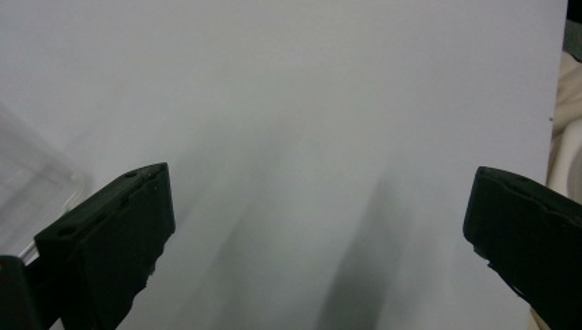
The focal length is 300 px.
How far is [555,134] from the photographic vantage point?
0.244 metres

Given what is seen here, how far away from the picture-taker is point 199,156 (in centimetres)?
14.1

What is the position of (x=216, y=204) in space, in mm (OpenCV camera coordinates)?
(-33, 17, 131)

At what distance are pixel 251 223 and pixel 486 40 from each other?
0.657 feet

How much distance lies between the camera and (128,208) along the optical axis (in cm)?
6.9

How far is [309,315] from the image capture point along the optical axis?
0.377ft

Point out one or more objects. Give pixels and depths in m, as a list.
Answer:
- bin (35, 184): 0.127 m

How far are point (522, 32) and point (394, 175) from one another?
0.164 m

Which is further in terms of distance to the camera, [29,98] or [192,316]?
[29,98]

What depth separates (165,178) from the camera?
0.086 meters

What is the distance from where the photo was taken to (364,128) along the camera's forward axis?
158 mm

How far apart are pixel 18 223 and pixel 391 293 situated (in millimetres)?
154

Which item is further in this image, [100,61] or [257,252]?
[100,61]

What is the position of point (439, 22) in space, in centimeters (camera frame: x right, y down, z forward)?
(10.3, -9.9, 20.5)

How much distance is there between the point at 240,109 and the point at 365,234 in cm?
8.7

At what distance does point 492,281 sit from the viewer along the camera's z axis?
129mm

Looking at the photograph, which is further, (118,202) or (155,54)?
(155,54)

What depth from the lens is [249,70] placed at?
6.59 inches
